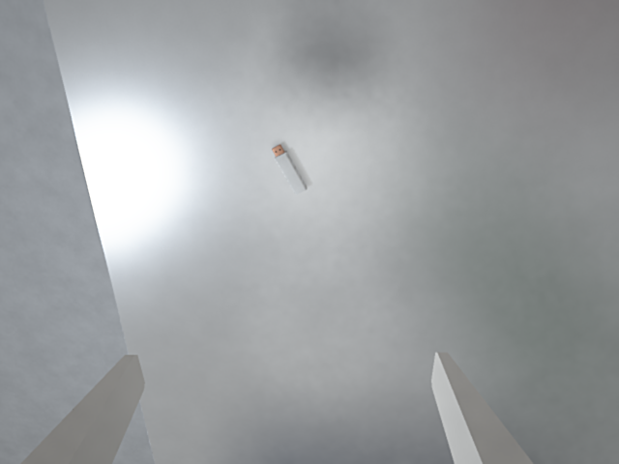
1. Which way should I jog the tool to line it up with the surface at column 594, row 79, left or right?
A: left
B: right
B
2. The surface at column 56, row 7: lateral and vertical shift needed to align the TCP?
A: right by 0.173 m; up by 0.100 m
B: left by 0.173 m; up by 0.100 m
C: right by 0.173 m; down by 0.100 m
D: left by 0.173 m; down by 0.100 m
B
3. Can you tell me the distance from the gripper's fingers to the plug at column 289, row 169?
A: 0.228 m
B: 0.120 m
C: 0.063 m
A
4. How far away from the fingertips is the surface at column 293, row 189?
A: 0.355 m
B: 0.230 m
B
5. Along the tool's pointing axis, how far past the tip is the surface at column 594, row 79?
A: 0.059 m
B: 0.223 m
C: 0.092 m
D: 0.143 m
B
